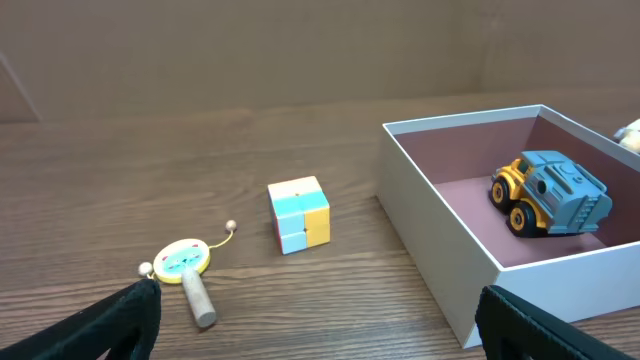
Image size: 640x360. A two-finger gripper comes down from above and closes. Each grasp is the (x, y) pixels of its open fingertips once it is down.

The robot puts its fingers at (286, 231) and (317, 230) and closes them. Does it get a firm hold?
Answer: No

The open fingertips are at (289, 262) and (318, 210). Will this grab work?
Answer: No

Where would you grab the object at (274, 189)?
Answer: [[263, 227], [333, 211]]

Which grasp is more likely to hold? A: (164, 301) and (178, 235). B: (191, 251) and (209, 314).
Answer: A

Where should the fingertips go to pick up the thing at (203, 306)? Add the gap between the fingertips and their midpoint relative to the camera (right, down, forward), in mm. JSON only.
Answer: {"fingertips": [[157, 308], [235, 255]], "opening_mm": 76, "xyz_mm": [-108, 88, 285]}

